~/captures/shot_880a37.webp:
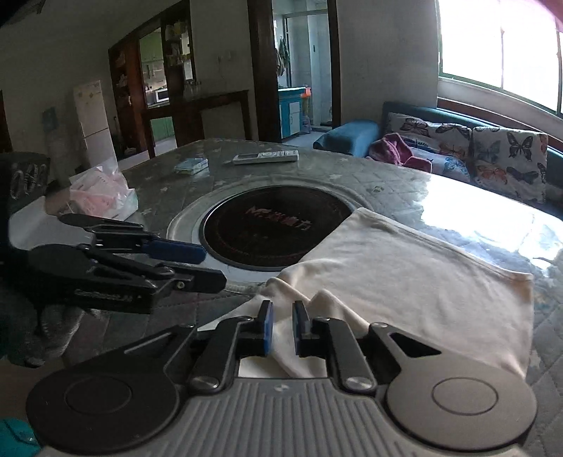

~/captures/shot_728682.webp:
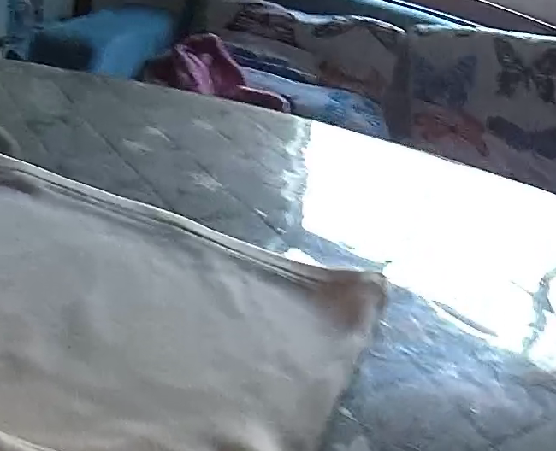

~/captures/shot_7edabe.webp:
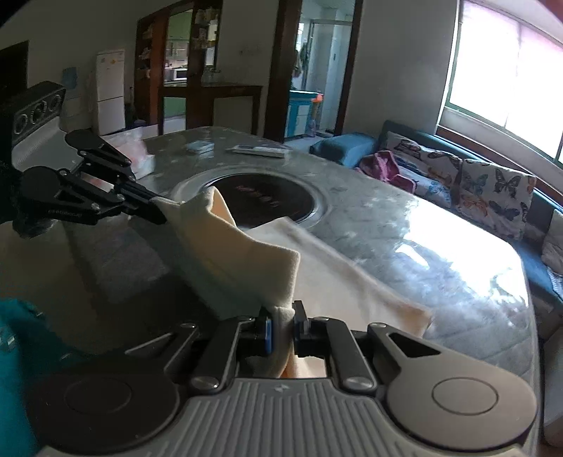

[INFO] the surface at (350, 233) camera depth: 0.445 meters
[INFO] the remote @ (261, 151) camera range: 0.720 meters
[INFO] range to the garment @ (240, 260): 0.146 meters
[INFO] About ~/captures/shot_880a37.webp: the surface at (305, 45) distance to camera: 3.375 meters
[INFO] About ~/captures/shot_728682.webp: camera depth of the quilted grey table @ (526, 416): 0.292 meters
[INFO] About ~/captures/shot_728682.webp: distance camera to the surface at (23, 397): 0.219 meters
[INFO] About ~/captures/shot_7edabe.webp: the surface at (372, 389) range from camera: 0.053 meters
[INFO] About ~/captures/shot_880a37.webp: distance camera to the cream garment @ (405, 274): 0.267 meters
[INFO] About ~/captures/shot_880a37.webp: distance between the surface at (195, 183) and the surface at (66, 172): 4.279 meters
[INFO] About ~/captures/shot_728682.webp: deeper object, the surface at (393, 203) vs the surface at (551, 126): the surface at (551, 126)
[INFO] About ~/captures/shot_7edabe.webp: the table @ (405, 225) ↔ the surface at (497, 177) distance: 1.547 meters
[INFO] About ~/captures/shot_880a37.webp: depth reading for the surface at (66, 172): 3.016 meters
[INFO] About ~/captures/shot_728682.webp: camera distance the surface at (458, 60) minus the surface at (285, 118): 1.163 meters
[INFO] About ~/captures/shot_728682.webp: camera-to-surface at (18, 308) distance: 0.267 meters
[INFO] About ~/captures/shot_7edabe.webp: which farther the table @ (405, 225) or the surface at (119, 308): the table @ (405, 225)
